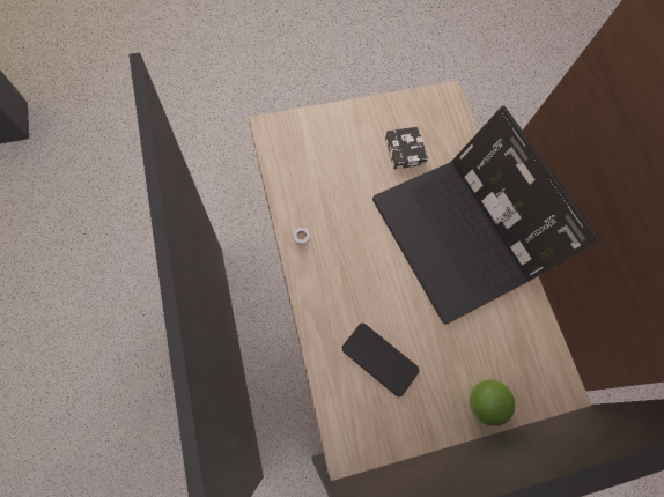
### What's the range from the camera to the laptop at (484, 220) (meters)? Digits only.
1.075

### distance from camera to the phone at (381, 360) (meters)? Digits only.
0.969

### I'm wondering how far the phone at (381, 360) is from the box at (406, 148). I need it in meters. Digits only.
0.457

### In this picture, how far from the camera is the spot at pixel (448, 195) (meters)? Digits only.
1.088

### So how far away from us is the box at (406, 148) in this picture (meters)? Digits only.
1.102

